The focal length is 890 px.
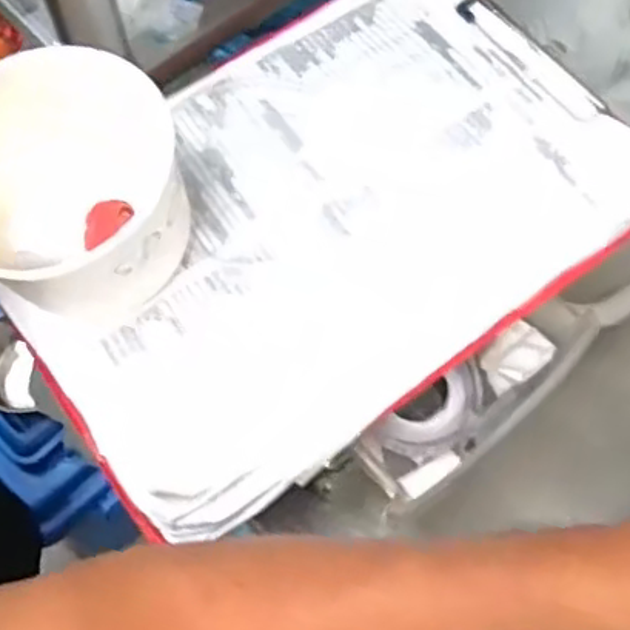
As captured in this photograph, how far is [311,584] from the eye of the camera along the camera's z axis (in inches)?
12.89

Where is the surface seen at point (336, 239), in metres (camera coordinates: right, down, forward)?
(0.012, -0.041, 0.485)

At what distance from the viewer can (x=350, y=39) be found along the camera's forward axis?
54.1 centimetres

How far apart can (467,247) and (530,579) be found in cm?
20.9

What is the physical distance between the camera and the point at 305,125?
1.696 ft

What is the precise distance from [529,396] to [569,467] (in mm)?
178

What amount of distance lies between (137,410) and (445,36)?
0.962 feet

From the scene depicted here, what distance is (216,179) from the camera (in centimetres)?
50.3

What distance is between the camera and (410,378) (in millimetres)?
457

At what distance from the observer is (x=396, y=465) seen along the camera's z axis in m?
0.499

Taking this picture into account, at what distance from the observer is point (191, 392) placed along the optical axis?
451mm

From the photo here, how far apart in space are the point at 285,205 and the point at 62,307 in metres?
0.134

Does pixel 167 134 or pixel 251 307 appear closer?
pixel 167 134

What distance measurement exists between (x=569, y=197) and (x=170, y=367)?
0.235 metres

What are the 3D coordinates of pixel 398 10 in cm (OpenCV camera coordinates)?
(5.2, -19.1, 55.2)

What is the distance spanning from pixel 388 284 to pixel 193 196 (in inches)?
4.79

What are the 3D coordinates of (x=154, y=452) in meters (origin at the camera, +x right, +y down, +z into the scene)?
(-0.078, 0.067, 0.432)

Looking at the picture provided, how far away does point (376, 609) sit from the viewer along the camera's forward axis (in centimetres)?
32.3

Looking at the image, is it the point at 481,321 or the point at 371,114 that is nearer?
the point at 481,321

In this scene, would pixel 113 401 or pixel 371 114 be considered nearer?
pixel 113 401

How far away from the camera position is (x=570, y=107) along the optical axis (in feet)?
1.702

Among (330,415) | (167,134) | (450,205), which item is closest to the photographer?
(167,134)

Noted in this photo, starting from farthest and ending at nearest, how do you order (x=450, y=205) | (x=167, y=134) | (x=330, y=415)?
(x=450, y=205) > (x=330, y=415) > (x=167, y=134)
